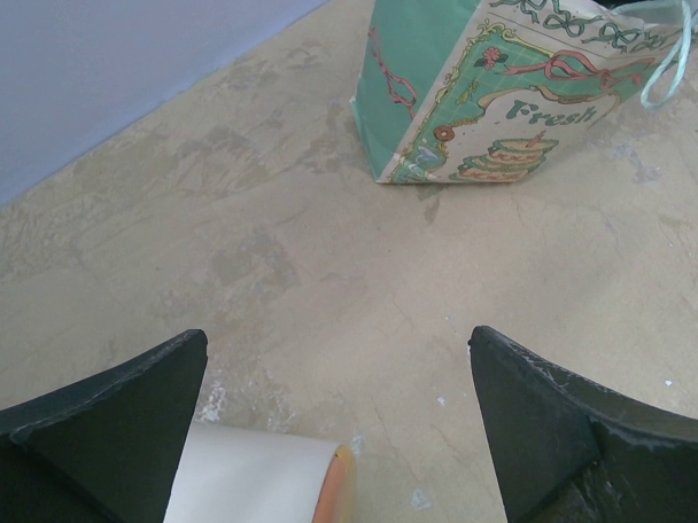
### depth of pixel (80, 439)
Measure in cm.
From where the picture was taken, pixel (80, 439) is about 8.3 cm away.

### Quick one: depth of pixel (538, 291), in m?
Pixel (538, 291) lies at roughly 0.440 m from the camera.

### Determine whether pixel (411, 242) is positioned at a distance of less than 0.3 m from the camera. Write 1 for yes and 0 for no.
0

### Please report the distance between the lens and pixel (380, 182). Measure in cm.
Seen from the camera, pixel (380, 182) lies at a depth of 49.6 cm.

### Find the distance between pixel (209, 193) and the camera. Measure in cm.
Pixel (209, 193) has a depth from the camera of 50.5 cm.

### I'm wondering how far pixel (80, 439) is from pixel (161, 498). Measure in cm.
Pixel (80, 439) lies at a distance from pixel (161, 498) of about 4.3 cm.

